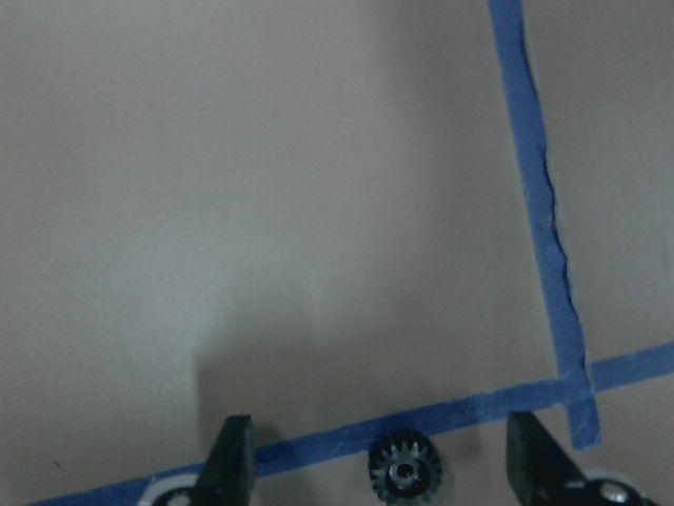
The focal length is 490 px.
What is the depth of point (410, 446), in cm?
15.1
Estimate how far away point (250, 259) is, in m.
0.148
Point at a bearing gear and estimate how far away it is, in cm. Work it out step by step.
Pixel: (403, 463)
Edges: (369, 467), (440, 467)
Span in pixels = 440 - 369 = 71 px
True span ≈ 2.2 cm
Distance = focal length * true span / span in pixels = 490 * 2.2 / 71 = 15.2 cm
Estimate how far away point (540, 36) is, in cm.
14.5
